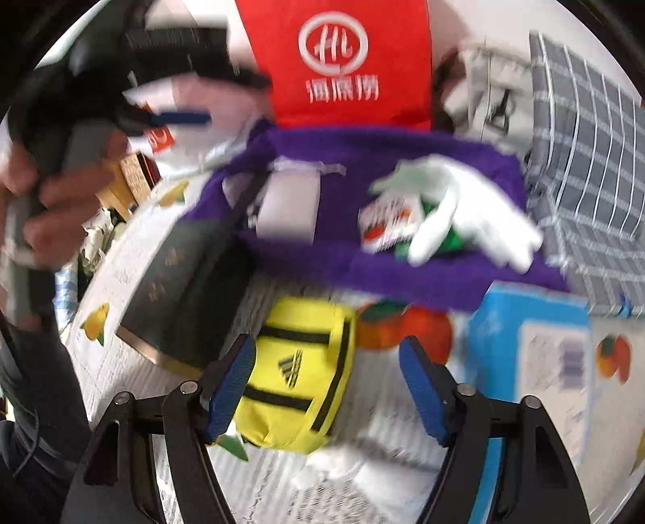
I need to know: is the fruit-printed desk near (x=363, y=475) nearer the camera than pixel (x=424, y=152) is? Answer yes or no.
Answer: yes
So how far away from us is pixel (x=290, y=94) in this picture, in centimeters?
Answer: 27.8 cm
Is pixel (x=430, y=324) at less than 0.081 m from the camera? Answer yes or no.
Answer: no
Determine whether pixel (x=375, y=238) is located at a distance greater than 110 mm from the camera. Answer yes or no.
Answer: yes
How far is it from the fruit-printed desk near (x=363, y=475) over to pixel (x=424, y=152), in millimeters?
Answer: 335 mm
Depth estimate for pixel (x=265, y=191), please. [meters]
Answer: 0.284 m
